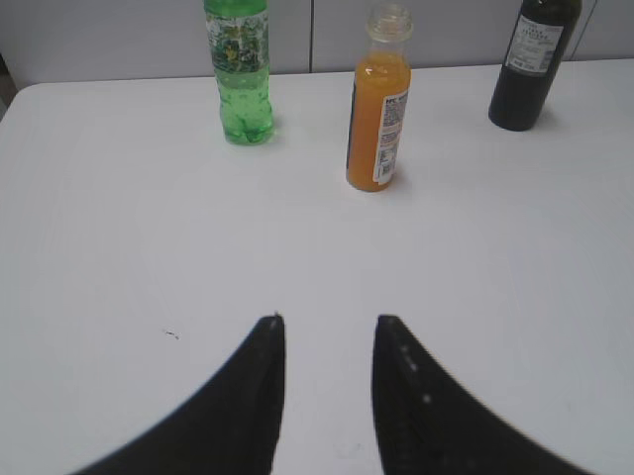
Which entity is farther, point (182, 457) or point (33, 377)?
point (33, 377)

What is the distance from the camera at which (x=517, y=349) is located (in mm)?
395

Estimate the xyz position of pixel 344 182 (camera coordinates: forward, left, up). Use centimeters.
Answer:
(53.7, -2.6, 4.4)

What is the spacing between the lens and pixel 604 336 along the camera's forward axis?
0.406m

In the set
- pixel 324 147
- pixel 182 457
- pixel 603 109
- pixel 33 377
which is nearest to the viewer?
pixel 182 457

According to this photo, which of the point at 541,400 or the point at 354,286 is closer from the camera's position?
the point at 541,400

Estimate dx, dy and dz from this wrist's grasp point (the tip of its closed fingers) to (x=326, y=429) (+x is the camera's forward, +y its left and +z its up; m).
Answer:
(0.225, -0.002, -0.114)

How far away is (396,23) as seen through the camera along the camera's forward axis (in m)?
0.404

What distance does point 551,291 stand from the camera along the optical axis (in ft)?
1.437

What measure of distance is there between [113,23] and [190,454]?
65.4cm

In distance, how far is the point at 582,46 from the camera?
74.9cm

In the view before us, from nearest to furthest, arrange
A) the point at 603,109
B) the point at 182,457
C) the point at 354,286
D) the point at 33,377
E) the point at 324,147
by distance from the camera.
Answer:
1. the point at 182,457
2. the point at 33,377
3. the point at 354,286
4. the point at 324,147
5. the point at 603,109

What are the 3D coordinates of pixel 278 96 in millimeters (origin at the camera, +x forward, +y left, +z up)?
(654, 57, 170)

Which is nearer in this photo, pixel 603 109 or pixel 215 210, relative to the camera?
pixel 215 210

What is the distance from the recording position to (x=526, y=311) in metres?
0.422

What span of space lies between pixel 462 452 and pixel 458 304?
1.227 feet

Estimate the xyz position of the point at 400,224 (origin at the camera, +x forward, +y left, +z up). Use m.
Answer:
(0.492, -0.081, -0.002)

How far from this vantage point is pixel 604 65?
0.762 meters

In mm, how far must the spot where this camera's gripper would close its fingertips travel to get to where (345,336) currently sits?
285

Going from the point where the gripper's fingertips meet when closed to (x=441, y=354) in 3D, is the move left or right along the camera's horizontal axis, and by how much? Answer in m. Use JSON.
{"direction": "right", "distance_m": 0.094}

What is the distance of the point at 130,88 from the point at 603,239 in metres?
0.585

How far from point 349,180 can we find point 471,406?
18.17 inches

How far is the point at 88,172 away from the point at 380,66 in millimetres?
325

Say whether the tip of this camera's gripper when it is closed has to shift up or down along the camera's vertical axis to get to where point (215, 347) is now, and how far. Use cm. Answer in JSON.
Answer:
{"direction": "down", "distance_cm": 6.7}

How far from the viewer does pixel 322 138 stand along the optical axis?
1.951 ft

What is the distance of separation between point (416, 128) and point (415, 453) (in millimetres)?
570

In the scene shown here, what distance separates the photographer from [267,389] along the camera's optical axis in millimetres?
92
